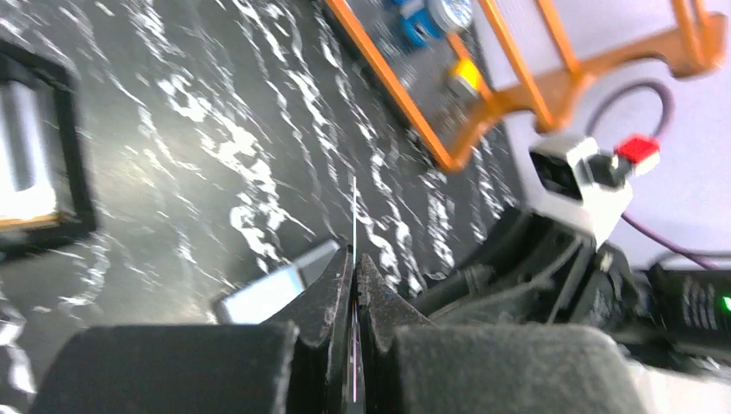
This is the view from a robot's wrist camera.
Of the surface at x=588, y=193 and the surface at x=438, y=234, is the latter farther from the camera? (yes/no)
Yes.

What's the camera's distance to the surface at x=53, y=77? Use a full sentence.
From the viewpoint of this photo, the surface at x=53, y=77 is 27.6 cm away.

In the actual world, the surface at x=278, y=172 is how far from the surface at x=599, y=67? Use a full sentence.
The distance from the surface at x=278, y=172 to the surface at x=599, y=67 is 42.6 cm.

